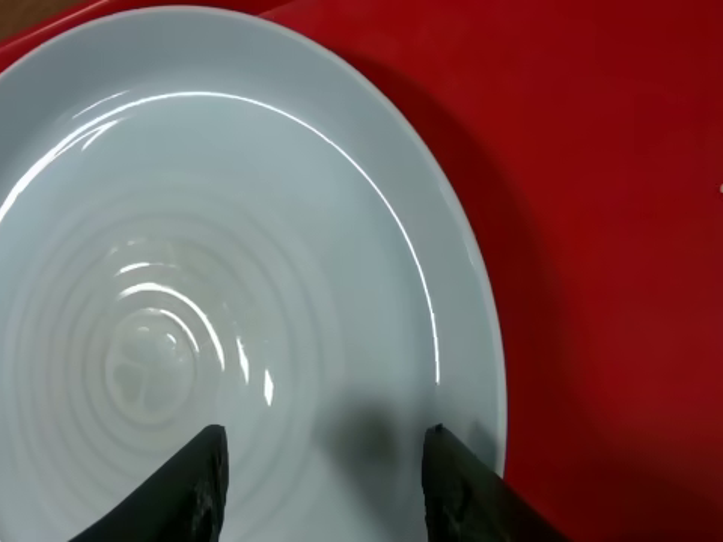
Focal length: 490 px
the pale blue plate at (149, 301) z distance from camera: 12.9 cm
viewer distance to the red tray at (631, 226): 11.0 cm
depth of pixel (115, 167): 13.5 cm
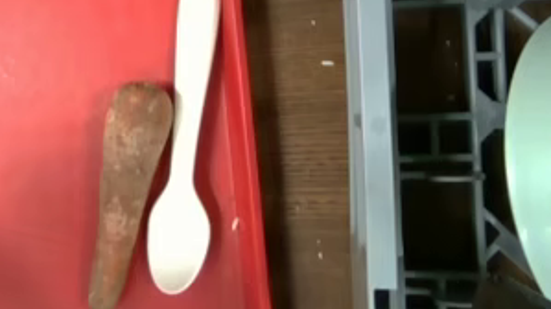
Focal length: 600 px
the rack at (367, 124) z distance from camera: 20.2 cm
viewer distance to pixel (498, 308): 9.6 cm
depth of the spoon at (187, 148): 30.0 cm
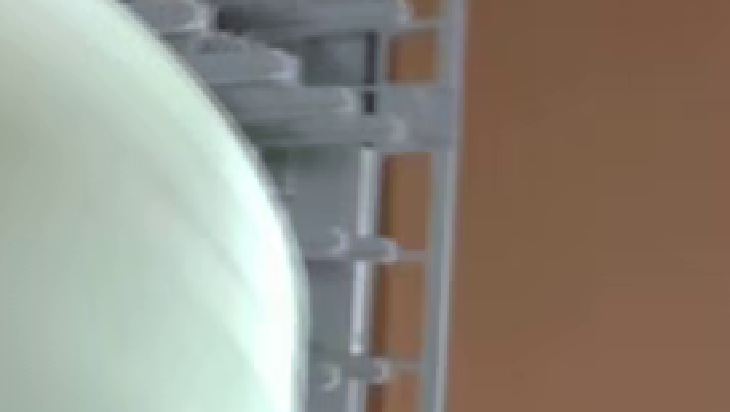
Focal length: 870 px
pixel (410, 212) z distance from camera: 43.7 cm
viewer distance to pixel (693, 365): 55.5 cm
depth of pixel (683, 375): 55.7 cm
